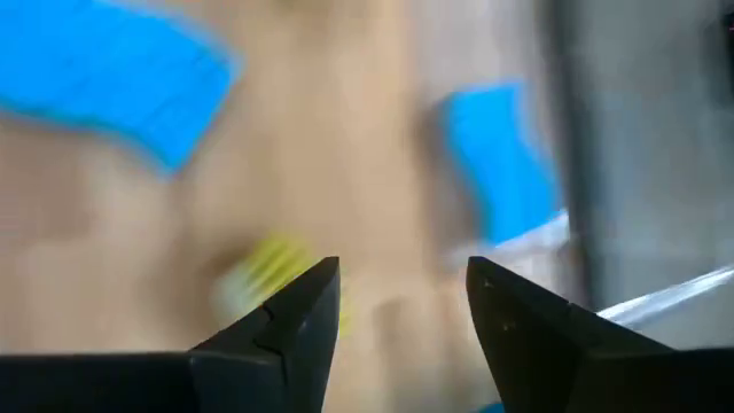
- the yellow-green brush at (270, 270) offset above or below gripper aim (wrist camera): 1.4 in down
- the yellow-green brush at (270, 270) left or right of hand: left
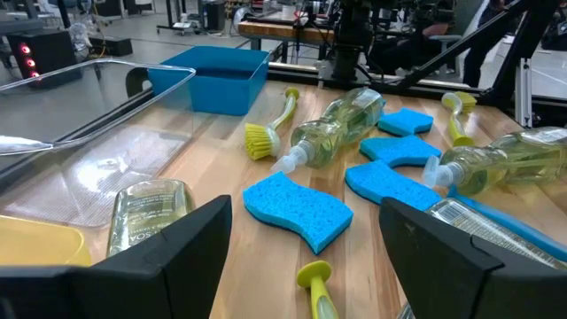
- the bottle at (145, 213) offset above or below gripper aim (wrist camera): 2.0 in down
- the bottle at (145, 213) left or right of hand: left
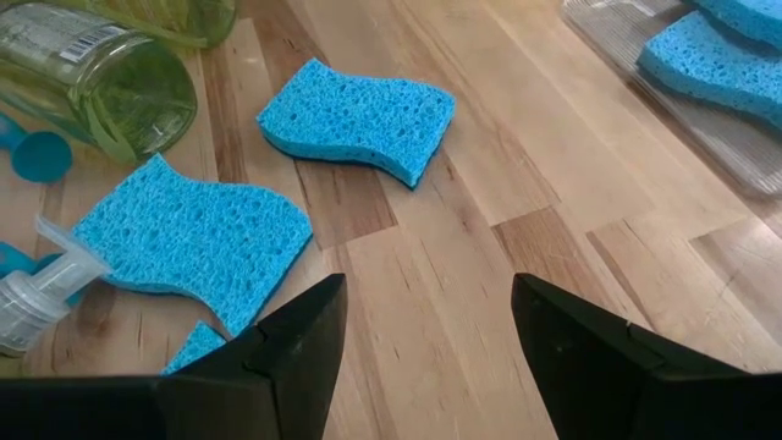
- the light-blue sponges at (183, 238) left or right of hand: left
